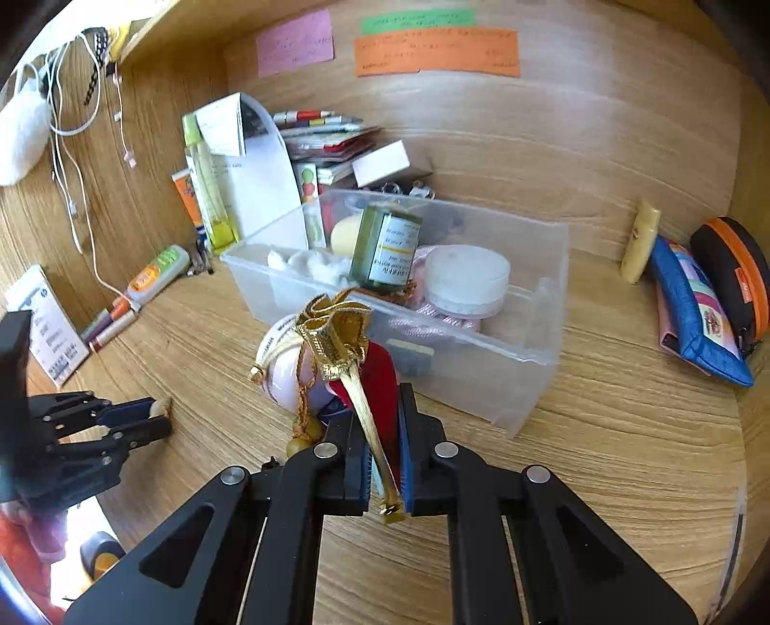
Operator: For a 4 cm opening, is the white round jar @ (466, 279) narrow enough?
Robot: no
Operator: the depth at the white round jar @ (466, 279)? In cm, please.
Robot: about 20.1 cm
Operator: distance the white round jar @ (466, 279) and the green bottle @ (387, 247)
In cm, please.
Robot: about 6.0 cm
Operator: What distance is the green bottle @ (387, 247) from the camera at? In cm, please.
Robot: about 18.7 cm
